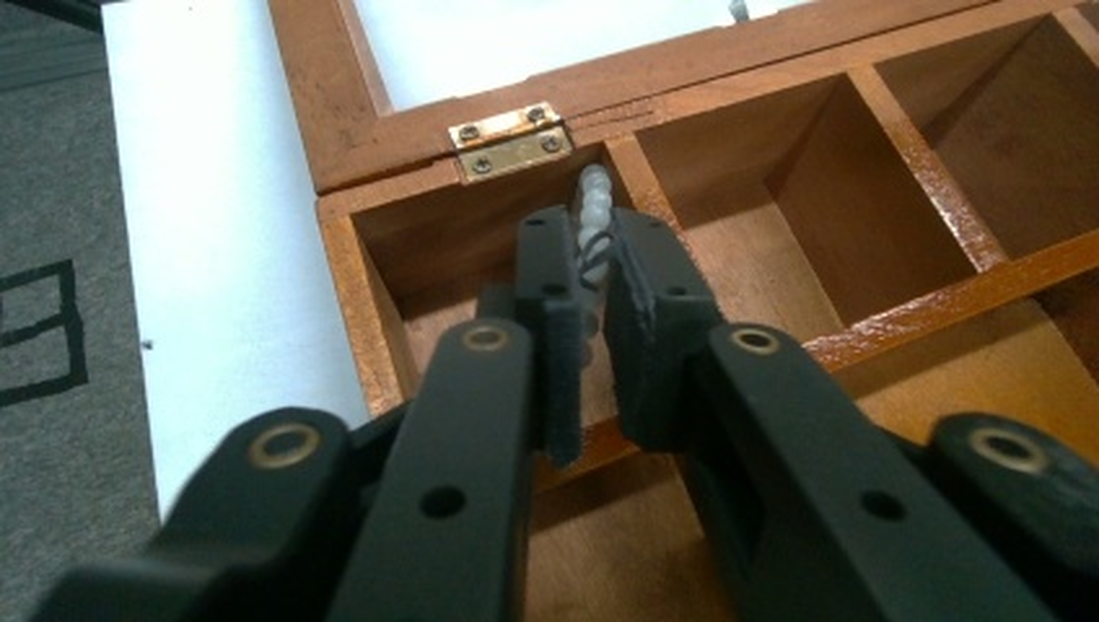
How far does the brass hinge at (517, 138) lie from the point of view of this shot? It's about 12.3 cm away.
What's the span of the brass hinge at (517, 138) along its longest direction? Estimated 2.4 cm.
